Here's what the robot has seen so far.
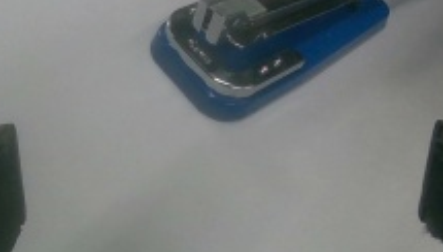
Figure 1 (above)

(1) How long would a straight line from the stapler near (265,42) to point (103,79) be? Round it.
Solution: roughly 7 centimeters
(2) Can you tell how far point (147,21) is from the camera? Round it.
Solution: roughly 22 centimeters
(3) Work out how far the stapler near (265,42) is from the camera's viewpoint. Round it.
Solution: roughly 20 centimeters
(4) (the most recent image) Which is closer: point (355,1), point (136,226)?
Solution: point (136,226)
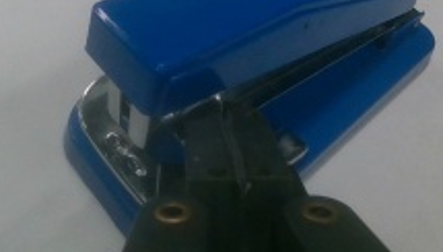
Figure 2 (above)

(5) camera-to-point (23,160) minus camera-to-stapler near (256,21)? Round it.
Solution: roughly 4 centimeters
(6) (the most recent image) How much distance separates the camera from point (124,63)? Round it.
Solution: roughly 8 centimeters
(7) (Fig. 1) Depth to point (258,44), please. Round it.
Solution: roughly 19 centimeters
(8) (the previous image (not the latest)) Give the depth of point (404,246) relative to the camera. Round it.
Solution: roughly 18 centimeters
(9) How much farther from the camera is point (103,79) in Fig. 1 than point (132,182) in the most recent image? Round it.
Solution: 9 centimeters
